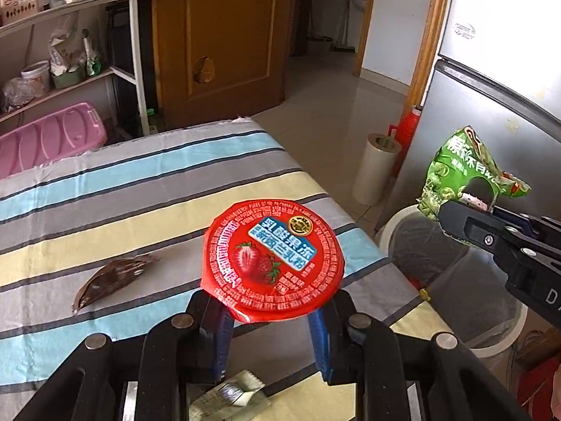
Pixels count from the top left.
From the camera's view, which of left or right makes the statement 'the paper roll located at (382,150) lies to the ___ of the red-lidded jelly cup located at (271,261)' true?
Right.
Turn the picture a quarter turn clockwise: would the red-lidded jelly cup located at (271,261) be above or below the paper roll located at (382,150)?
Above.
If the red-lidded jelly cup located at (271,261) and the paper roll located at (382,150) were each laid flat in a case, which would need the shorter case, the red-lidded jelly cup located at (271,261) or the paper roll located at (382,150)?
The red-lidded jelly cup.
